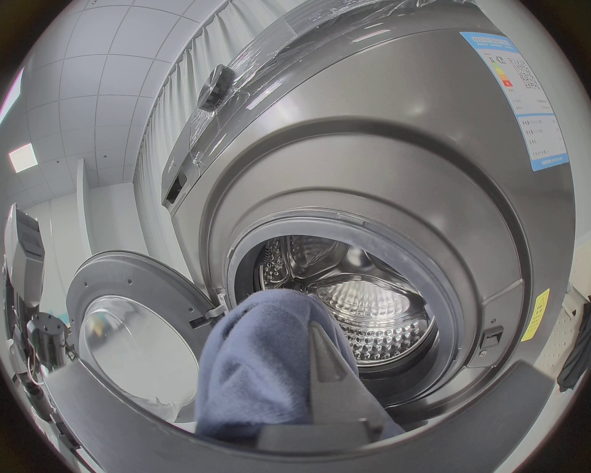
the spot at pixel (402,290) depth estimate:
38cm
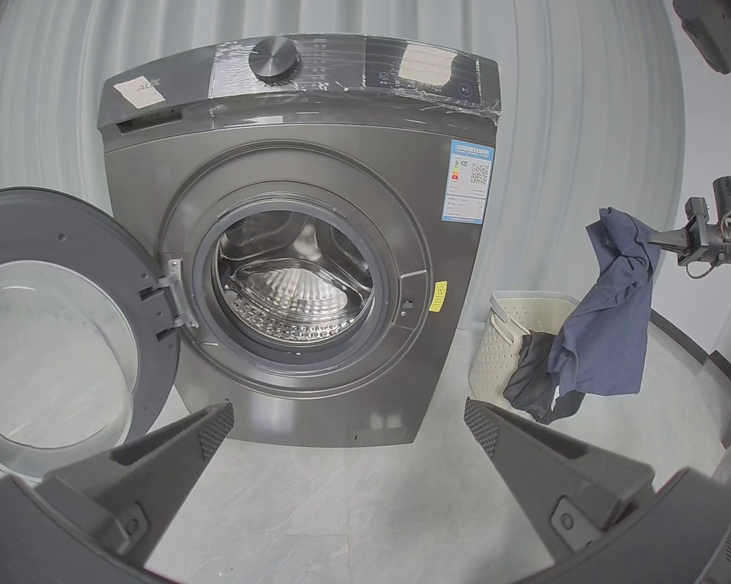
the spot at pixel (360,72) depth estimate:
23cm
